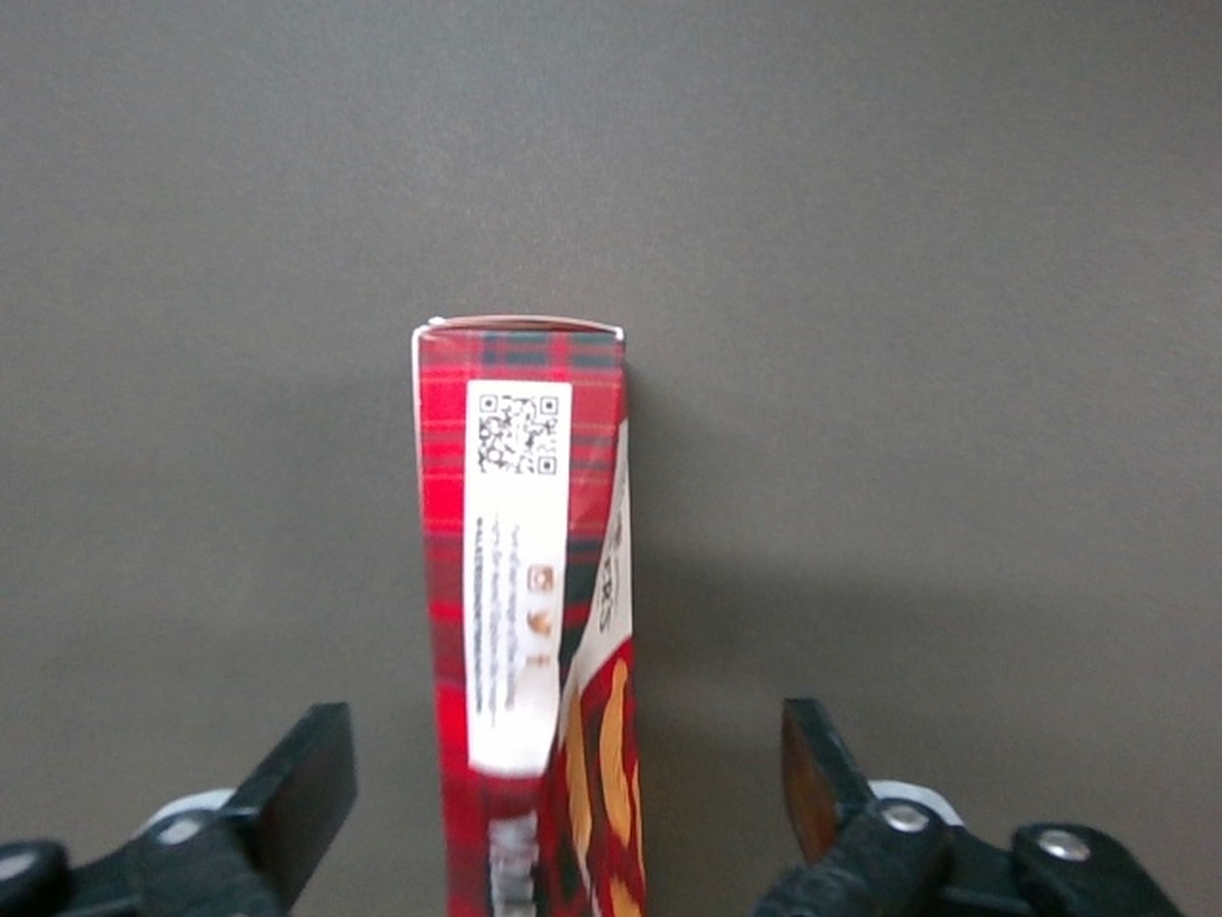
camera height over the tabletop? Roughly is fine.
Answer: 238 mm
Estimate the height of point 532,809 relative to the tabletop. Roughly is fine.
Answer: 103 mm
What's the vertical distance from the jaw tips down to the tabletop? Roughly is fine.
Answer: 78 mm
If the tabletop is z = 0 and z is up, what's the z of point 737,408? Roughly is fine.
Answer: 0 mm
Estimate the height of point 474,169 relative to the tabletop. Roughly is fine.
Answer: 0 mm
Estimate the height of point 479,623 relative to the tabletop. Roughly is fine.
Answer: 105 mm
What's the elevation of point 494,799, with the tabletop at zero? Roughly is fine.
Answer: 105 mm
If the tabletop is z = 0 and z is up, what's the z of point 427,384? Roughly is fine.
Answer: 105 mm
